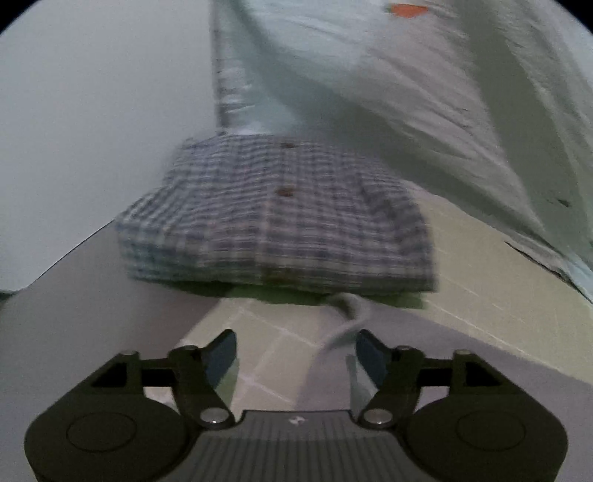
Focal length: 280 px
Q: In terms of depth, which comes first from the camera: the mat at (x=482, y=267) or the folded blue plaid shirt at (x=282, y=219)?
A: folded blue plaid shirt
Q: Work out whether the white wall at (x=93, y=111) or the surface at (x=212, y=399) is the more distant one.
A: white wall at (x=93, y=111)
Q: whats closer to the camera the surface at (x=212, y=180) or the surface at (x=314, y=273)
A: surface at (x=314, y=273)
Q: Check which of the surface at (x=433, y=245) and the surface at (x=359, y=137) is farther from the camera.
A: surface at (x=359, y=137)
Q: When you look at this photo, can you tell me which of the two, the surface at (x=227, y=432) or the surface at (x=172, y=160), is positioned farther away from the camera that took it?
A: surface at (x=172, y=160)
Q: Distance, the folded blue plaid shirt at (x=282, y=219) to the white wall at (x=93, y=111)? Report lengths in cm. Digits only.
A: 26
